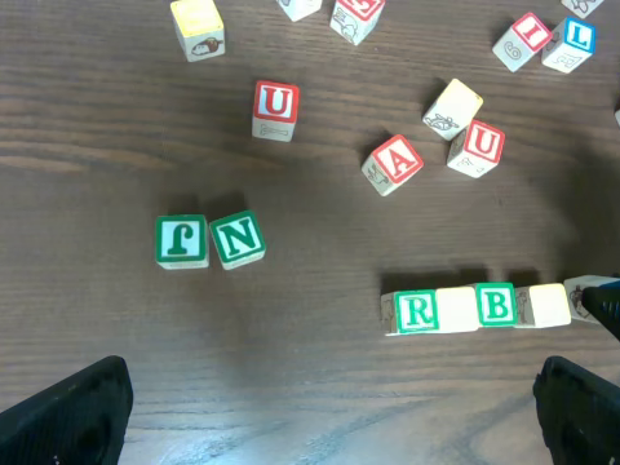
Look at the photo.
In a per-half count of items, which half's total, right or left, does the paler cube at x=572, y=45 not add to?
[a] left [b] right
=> [a]
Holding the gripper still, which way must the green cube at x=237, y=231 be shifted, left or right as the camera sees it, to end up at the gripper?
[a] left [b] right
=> [b]
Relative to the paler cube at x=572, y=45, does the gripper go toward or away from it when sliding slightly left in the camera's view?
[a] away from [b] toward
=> [a]
